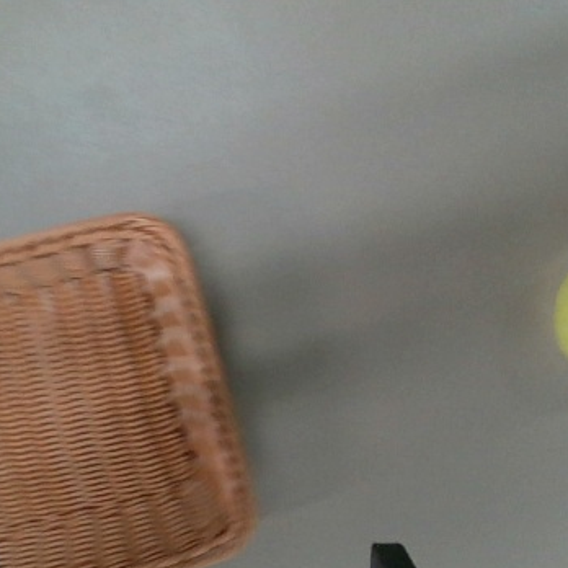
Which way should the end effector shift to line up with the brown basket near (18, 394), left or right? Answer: left
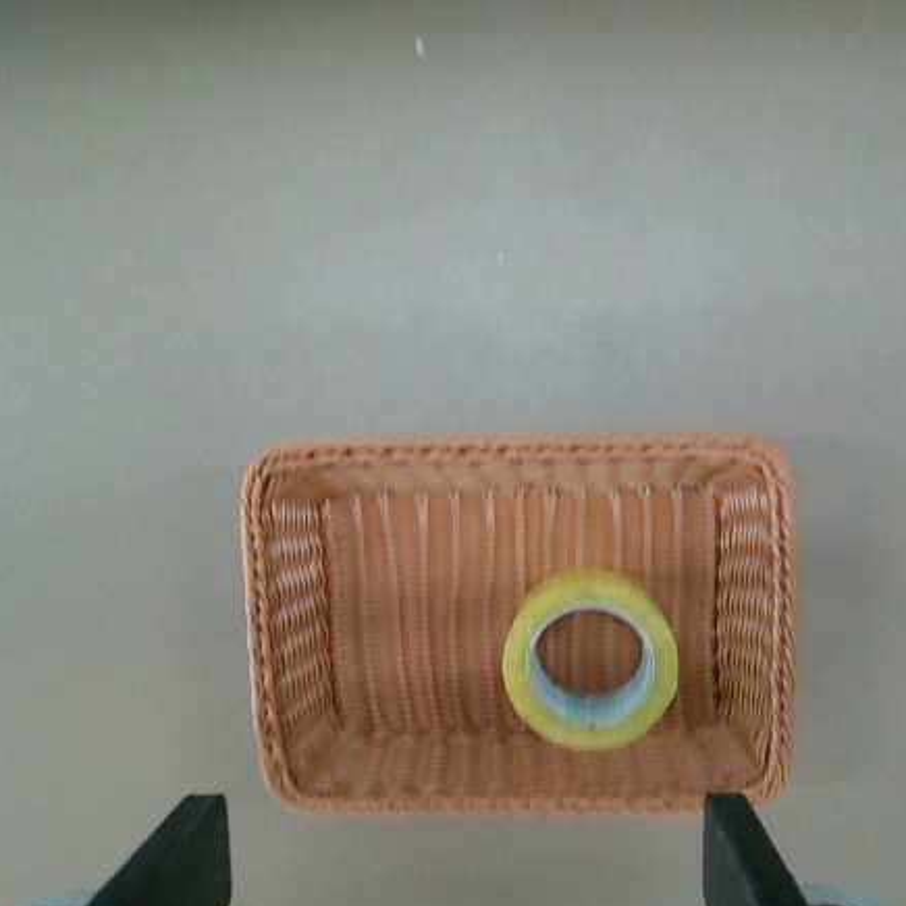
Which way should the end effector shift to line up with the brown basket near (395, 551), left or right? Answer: left
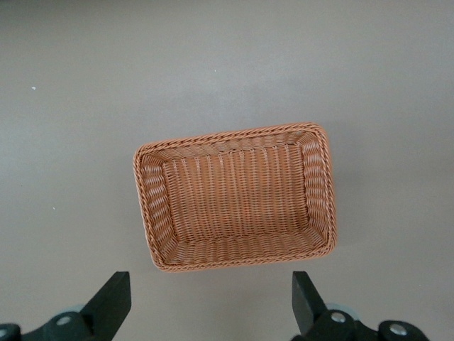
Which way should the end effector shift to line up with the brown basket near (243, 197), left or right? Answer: right
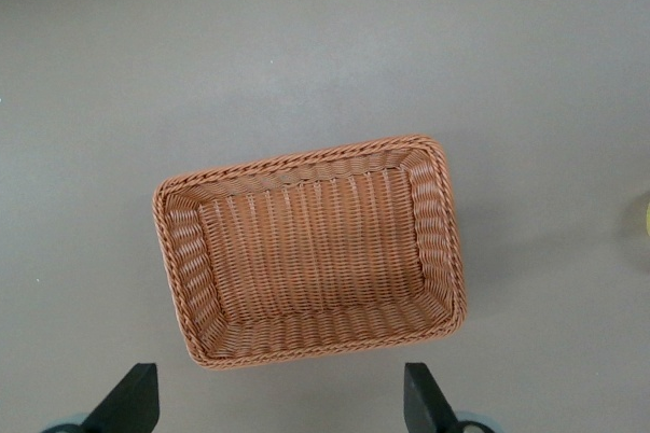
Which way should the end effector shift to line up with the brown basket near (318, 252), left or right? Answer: right
